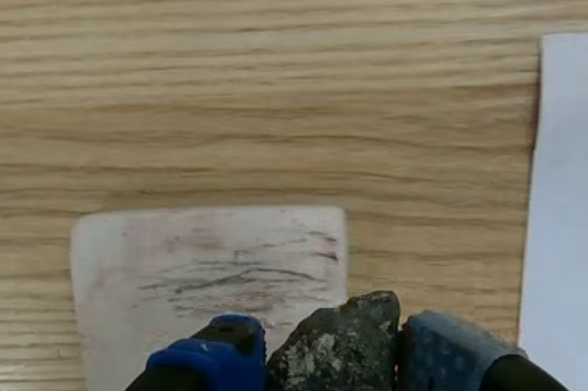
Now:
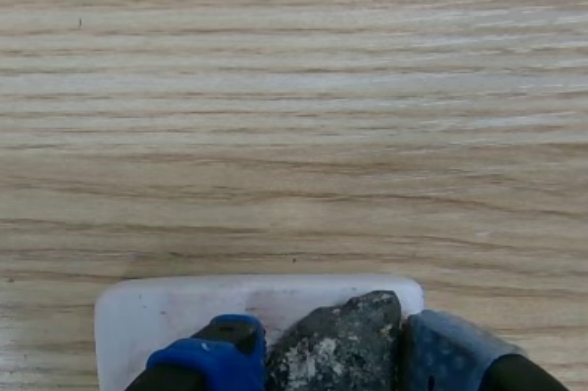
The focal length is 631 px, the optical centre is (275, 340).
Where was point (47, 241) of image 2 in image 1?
[34, 182]
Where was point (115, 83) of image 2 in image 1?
[87, 46]
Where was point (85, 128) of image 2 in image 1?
[63, 84]
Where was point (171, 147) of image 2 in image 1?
[134, 99]
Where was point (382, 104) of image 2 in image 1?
[308, 56]
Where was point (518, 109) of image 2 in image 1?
[426, 57]
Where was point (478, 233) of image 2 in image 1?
[400, 168]
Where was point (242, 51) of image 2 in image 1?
[188, 16]
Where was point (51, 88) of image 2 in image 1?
[35, 52]
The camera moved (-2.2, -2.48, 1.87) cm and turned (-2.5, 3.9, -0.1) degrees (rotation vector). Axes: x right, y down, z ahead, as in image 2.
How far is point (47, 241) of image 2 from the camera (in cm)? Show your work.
Match in image 1: (34, 182)
Lens distortion: small
With the camera's turn undone = (34, 182) rotated by (2.5, -3.9, 0.1) degrees = (-20, 147)
Parallax in y = 147 − 241 = -94 px
Pixels from centre = 147 − 340 = -193 px
Depth = (focal length × move down − pixels from centre × move ahead) ÷ parallax = (631 × (-2.48) − (-193) × 1.87) ÷ (-94) = (-1564.88 − (-360.91)) ÷ (-94) = -1203.97 ÷ (-94) = 12.8 cm
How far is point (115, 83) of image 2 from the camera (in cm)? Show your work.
Match in image 1: (87, 46)
Lens distortion: small
With the camera's turn undone = (87, 46) rotated by (2.5, -3.9, 0.1) degrees = (35, 4)
Parallax in x = 35 − 115 = -80 px
Pixels from centre = 35 − 275 = -240 px
Depth = (focal length × move right − pixels from centre × move ahead) ÷ parallax = (631 × (-2.2) − (-240) × 1.87) ÷ (-80) = (-1388.2 − (-448.8)) ÷ (-80) = -939.4 ÷ (-80) = 11.7 cm
